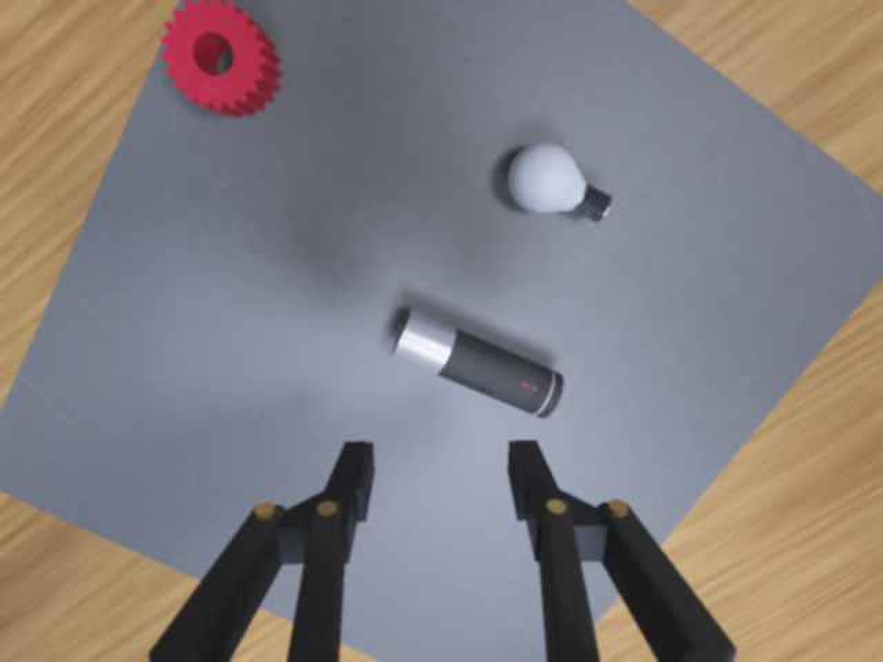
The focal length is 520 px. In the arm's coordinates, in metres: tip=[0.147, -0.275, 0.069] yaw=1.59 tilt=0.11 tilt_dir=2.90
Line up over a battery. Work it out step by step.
Battery: at (478, 364)
Going straight down, the gripper lands at: (435, 375)
Error right in the image ≈ 0.016 m
Error up in the image ≈ 0.013 m
Image right, in the arm's axes = (cos(yaw), sin(yaw)) = (cos(1.59), sin(1.59)) = (-0.019, 1.000)
Image up, in the arm's axes = (-sin(yaw), cos(yaw)) = (-1.000, -0.019)
Move = error right × image right + error up × image up = 0.016 × (-0.019, 1.000) + 0.013 × (-1.000, -0.019) = (-0.013, 0.016) m
New position = tip + move = (0.147, -0.275) + (-0.013, 0.016) = (0.134, -0.259) m
Distance to move = √((-0.013)² + 0.016²) = 0.021 m
Lined up before moving (within 0.02 m)? 0.021 ≥ 0.02, so no
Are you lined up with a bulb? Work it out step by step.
Bulb: at (555, 184)
Going straight down, the gripper lands at: (435, 375)
Error right in the image ≈ 0.043 m
Error up in the image ≈ 0.081 m
Image right, in the arm's axes = (cos(yaw), sin(yaw)) = (cos(1.59), sin(1.59)) = (-0.019, 1.000)
Image up, in the arm's axes = (-sin(yaw), cos(yaw)) = (-1.000, -0.019)
Move = error right × image right + error up × image up = 0.043 × (-0.019, 1.000) + 0.081 × (-1.000, -0.019) = (-0.082, 0.041) m
New position = tip + move = (0.147, -0.275) + (-0.082, 0.041) = (0.065, -0.234) m
Distance to move = √((-0.082)² + 0.041²) = 0.092 m
Lined up (within 0.02 m)? 0.092 ≥ 0.02, so no
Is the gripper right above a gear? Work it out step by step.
Gear: at (203, 54)
Going straight down, the gripper lands at: (435, 375)
Error right in the image ≈ -0.080 m
Error up in the image ≈ 0.126 m
Image right, in the arm's axes = (cos(yaw), sin(yaw)) = (cos(1.59), sin(1.59)) = (-0.019, 1.000)
Image up, in the arm's axes = (-sin(yaw), cos(yaw)) = (-1.000, -0.019)
Move = error right × image right + error up × image up = -0.080 × (-0.019, 1.000) + 0.126 × (-1.000, -0.019) = (-0.124, -0.082) m
New position = tip + move = (0.147, -0.275) + (-0.124, -0.082) = (0.023, -0.357) m
Distance to move = √((-0.124)² + (-0.082)²) = 0.149 m
Lined up (within 0.02 m)? 0.149 ≥ 0.02, so no
